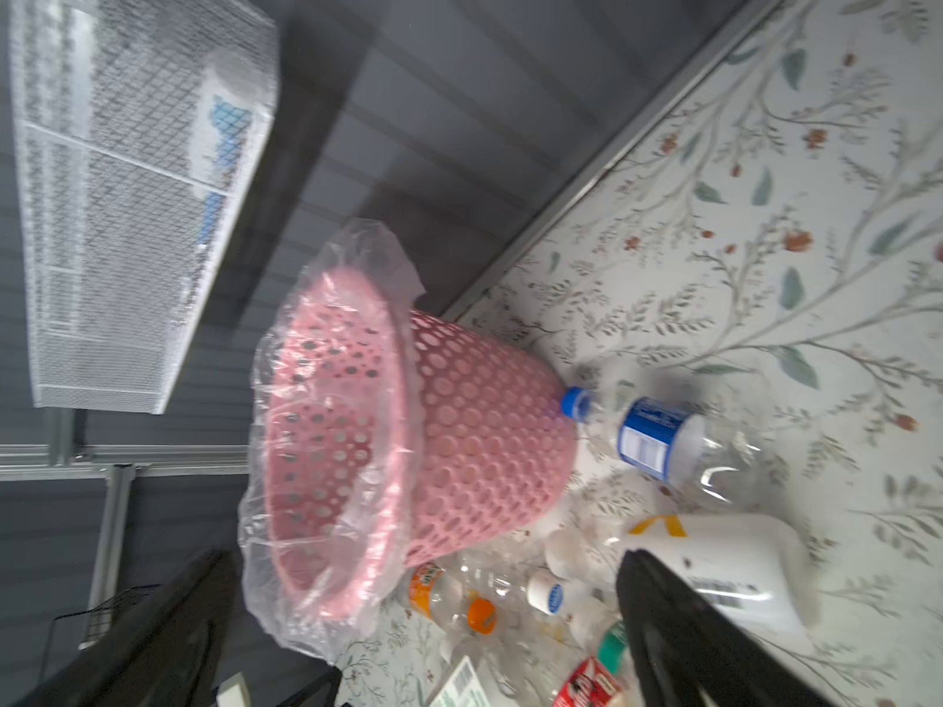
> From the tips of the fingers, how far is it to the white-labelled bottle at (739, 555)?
26.7cm
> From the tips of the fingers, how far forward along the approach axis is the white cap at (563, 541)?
21.9cm
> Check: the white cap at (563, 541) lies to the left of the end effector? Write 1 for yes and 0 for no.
0
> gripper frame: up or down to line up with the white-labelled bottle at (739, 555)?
down
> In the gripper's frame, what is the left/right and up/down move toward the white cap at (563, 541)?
right by 14.5cm; down by 26.8cm
